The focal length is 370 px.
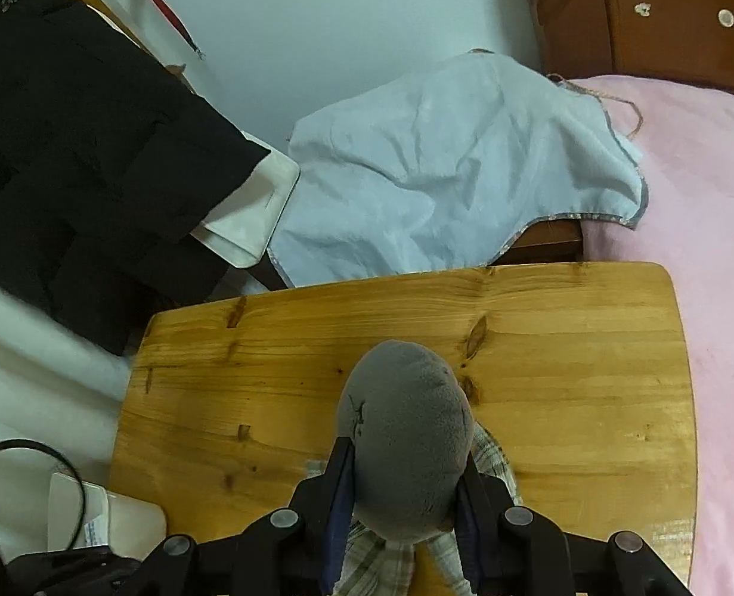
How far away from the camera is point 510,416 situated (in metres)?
0.223

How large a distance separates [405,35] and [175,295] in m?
0.674

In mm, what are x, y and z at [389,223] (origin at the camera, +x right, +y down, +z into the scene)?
(31, -106, 518)

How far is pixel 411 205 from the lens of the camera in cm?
51.5

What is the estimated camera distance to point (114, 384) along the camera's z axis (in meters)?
0.491

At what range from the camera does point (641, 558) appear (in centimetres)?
4.4

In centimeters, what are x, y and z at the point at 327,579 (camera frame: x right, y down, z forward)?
(-1.0, 5.6, 5.9)

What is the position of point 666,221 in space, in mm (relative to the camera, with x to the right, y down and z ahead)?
(357, -110, 336)

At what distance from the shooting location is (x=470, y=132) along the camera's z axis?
0.456 metres

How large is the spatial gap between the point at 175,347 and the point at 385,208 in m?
0.346

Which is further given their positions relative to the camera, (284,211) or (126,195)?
(284,211)

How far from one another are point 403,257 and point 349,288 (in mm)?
198

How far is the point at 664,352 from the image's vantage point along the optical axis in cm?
19.4

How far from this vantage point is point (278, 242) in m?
0.555

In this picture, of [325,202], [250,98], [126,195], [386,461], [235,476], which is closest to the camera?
[386,461]

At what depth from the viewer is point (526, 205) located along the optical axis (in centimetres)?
43.8

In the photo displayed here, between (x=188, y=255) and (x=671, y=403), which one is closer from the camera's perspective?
(x=671, y=403)

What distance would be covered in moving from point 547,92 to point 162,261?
2.030 feet

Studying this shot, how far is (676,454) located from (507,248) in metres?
0.373

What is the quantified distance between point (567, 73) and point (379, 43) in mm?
382

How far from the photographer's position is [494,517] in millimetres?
70

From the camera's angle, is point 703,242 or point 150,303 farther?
point 150,303

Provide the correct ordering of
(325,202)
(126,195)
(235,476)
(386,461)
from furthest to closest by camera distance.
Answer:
1. (325,202)
2. (126,195)
3. (235,476)
4. (386,461)
